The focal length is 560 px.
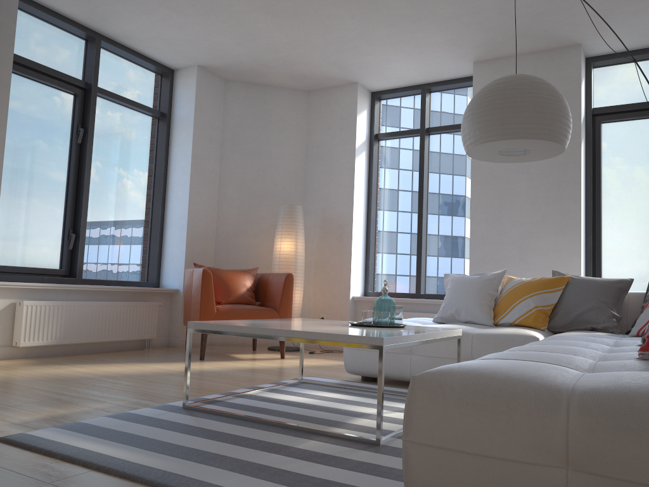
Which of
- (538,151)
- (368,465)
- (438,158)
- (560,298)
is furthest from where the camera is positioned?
(438,158)

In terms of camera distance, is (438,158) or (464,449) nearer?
(464,449)

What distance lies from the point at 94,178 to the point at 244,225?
1665mm

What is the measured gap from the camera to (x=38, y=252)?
4956 mm

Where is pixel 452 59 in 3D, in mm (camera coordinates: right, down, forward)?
(1283, -1841, 5620)

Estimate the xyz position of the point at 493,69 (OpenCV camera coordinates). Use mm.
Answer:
(1671, -1721, 5560)

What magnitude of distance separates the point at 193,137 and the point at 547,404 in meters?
5.23

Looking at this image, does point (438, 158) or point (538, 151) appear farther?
point (438, 158)

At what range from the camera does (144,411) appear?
2716mm

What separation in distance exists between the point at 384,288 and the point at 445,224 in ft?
10.1

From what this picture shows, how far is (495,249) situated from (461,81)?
1.94 metres

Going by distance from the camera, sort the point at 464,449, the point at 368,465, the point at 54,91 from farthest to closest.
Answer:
the point at 54,91 > the point at 368,465 > the point at 464,449

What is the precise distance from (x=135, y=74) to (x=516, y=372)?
5.49 m

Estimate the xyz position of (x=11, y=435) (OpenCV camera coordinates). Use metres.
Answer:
(-1.23, 0.75, 2.21)

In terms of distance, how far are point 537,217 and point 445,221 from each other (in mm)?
1130

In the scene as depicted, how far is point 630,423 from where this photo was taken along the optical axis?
49.3 inches

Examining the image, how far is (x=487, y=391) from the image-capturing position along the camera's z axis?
142 cm

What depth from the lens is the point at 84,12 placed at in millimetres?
4979

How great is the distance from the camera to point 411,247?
6.31 metres

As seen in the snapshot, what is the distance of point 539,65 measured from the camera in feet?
17.5

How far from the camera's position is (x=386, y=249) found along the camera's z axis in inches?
255

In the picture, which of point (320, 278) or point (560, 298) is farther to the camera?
point (320, 278)

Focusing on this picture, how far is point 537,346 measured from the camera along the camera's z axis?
236 centimetres
